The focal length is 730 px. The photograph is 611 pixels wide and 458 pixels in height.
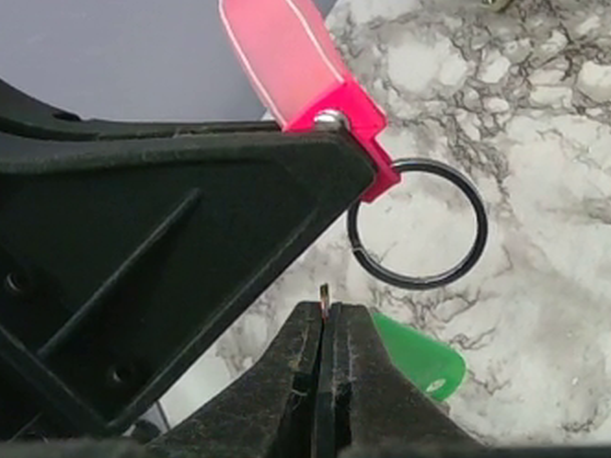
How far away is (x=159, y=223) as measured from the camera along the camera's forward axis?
0.154m

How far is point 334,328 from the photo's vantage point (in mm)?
128

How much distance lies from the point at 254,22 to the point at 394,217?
33.4 centimetres

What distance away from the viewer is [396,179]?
5.77 inches

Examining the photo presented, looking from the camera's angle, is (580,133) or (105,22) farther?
(105,22)

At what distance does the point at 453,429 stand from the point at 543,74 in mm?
393

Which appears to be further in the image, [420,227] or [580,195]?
[420,227]

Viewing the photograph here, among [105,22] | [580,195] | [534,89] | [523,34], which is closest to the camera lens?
[580,195]

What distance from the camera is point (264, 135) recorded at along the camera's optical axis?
149 millimetres

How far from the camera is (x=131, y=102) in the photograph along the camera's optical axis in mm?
722

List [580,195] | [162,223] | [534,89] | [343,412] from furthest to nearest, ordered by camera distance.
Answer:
[534,89] → [580,195] → [162,223] → [343,412]

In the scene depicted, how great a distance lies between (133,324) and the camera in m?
0.162

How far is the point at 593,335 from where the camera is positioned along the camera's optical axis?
0.326 m

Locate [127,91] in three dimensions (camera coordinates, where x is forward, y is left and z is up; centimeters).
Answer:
(71.8, 17.1, 13.4)

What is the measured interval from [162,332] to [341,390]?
7.3 cm

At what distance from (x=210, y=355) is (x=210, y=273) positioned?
0.455 metres

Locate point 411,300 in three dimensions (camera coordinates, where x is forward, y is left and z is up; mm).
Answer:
(437, -65, -44)

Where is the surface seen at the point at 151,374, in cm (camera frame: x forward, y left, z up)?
(16.2, 3.3, -3.2)

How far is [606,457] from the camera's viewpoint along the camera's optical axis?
0.113 feet

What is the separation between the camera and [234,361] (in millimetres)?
564

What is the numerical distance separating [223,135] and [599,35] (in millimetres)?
334

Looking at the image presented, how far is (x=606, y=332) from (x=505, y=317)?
0.061 meters
